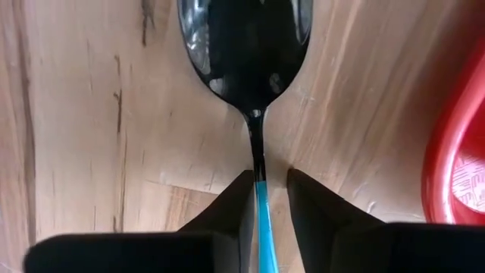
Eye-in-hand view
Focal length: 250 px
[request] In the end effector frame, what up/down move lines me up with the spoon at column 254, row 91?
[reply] up by 4.0 centimeters
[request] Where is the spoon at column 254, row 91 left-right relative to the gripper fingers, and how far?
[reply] left by 0.8 centimeters
